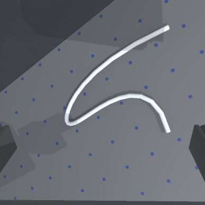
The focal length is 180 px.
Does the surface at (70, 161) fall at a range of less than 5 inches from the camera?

no

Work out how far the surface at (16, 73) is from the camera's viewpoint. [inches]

About 10.0 inches from the camera.

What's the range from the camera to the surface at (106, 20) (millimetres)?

It's roughly 209 millimetres from the lens.

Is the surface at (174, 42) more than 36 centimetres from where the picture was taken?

no

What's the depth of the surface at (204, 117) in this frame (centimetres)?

Around 17.6 centimetres.

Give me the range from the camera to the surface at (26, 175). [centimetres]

Roughly 25.0 centimetres from the viewpoint.

